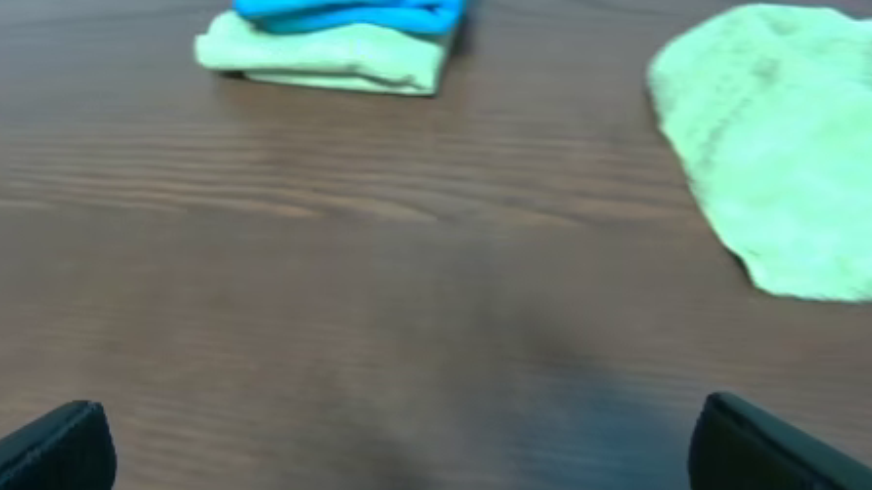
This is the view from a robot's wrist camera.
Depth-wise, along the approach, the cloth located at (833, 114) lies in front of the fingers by 21 centimetres.
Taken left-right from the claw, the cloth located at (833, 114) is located 20 centimetres right.
